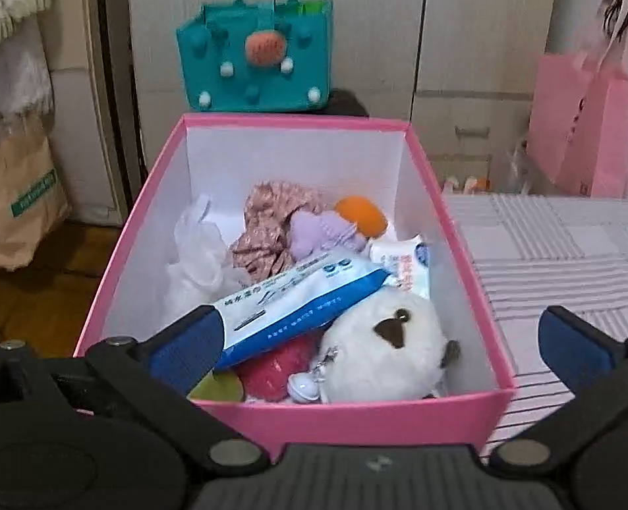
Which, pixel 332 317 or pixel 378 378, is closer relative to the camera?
pixel 378 378

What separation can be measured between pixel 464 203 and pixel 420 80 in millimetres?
726

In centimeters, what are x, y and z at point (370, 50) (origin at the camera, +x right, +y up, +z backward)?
(12.5, 47.7, -107.7)

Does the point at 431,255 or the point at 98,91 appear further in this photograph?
the point at 98,91

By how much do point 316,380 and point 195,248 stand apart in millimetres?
132

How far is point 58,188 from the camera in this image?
1.23 m

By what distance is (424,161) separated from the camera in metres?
0.37

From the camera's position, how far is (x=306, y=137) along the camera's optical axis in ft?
1.36

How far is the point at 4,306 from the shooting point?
4.000 ft

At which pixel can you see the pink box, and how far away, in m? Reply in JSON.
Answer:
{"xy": [370, 415], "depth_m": 0.198}

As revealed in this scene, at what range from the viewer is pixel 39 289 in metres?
1.28

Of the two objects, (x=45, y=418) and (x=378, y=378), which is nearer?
(x=45, y=418)

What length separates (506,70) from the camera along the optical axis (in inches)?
44.19

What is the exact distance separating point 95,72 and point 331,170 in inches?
40.95

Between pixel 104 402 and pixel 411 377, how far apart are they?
8.09 inches

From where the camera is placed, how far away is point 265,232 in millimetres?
382

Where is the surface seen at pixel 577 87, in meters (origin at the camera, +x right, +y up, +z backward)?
(0.518, 0.324, -0.833)

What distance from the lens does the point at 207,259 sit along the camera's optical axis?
34.6 cm
